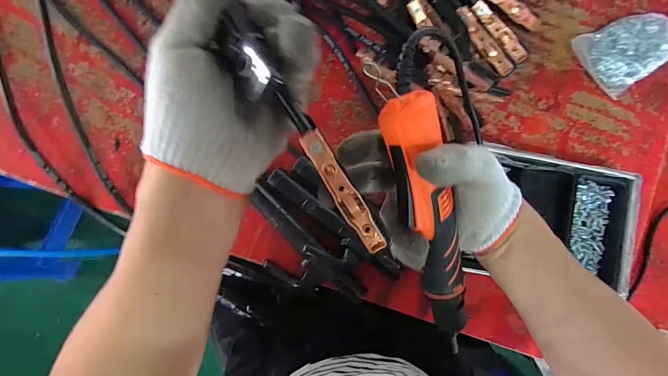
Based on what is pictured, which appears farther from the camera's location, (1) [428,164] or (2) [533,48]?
(2) [533,48]

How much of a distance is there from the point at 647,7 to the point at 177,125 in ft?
2.07

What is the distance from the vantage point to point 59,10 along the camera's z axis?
452 mm

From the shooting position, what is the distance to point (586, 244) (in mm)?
427

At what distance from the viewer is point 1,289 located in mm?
1196

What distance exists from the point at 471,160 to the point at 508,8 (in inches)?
11.85

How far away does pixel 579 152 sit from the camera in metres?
0.45

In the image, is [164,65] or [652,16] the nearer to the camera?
[164,65]

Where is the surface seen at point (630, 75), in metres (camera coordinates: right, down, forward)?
(0.395, -0.149, 0.445)

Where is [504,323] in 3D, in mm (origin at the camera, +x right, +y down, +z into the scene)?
(217, 172, 424)

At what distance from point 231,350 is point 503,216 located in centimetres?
41.8

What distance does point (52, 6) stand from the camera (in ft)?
1.47

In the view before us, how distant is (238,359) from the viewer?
492 millimetres

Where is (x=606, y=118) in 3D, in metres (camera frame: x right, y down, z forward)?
(0.374, -0.095, 0.459)

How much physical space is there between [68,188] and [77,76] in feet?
0.45

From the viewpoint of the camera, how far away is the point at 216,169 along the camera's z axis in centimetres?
22.7

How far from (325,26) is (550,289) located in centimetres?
38.7

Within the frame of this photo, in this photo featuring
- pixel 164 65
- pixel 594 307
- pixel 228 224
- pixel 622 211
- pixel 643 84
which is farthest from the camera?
pixel 643 84

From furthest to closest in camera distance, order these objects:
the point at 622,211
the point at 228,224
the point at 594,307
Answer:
1. the point at 622,211
2. the point at 594,307
3. the point at 228,224

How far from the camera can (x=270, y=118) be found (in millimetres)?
237

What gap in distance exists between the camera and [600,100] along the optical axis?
459 mm

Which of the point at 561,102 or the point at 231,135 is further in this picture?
the point at 561,102

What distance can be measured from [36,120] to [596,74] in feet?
2.33
